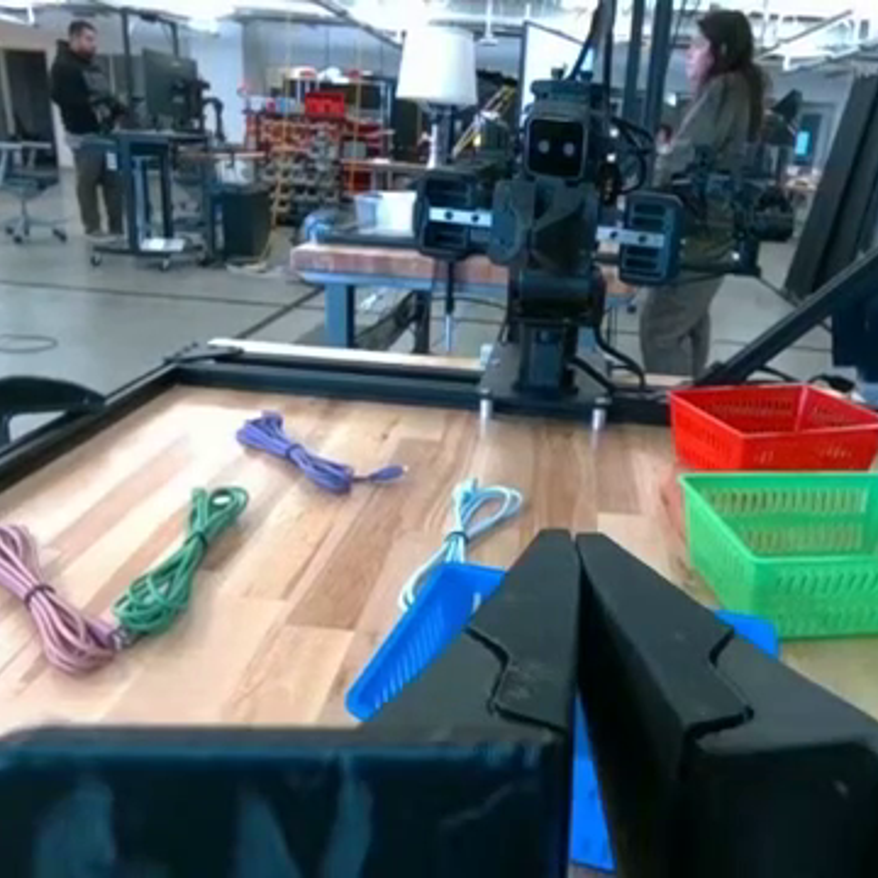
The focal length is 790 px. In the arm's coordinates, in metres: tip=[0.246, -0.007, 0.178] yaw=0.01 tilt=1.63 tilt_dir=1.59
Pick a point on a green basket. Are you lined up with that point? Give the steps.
Green basket: at (832, 574)
Spot straight below the gripper: below the image
Error right in the image ≈ 0.171 m
Error up in the image ≈ 0.282 m
Image right, in the arm's axes = (cos(yaw), sin(yaw)) = (cos(0.01), sin(0.01)) = (1.000, 0.010)
Image up, in the arm's axes = (-sin(yaw), cos(yaw)) = (-0.010, 1.000)
Move = error right × image right + error up × image up = 0.171 × (1.000, 0.010) + 0.282 × (-0.010, 1.000) = (0.168, 0.284) m
Goal = tip + move = (0.246, -0.007) + (0.168, 0.284) = (0.414, 0.277) m
Distance to move = √(0.168² + 0.284²) = 0.330 m
Lined up (within 0.02 m)? 0.330 ≥ 0.02, so no
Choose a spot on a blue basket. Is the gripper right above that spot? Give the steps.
Blue basket: at (442, 613)
Spot straight below the gripper: below the image
Error right in the image ≈ -0.031 m
Error up in the image ≈ 0.225 m
Image right, in the arm's axes = (cos(yaw), sin(yaw)) = (cos(0.01), sin(0.01)) = (1.000, 0.010)
Image up, in the arm's axes = (-sin(yaw), cos(yaw)) = (-0.010, 1.000)
Move = error right × image right + error up × image up = -0.031 × (1.000, 0.010) + 0.225 × (-0.010, 1.000) = (-0.033, 0.225) m
Goal = tip + move = (0.246, -0.007) + (-0.033, 0.225) = (0.213, 0.218) m
Distance to move = √((-0.033)² + 0.225²) = 0.227 m
Lined up (within 0.02 m)? 0.227 ≥ 0.02, so no
